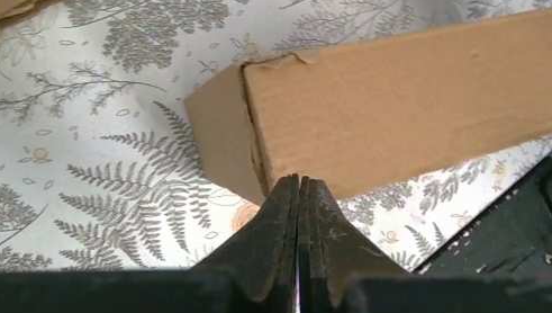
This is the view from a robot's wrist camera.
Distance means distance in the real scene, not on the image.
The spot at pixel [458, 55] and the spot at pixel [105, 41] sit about 24.3 cm from each other.
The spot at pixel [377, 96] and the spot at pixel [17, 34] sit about 25.5 cm from each other.
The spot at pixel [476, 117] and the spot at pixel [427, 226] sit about 23.0 cm from each other.
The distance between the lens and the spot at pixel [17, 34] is 32.5 cm.
